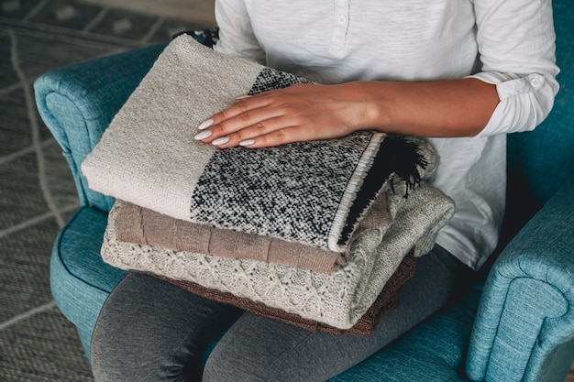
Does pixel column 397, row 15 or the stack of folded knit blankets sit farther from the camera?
pixel column 397, row 15
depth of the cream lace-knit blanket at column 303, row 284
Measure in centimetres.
119.5
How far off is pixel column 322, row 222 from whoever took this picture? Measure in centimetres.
113.1
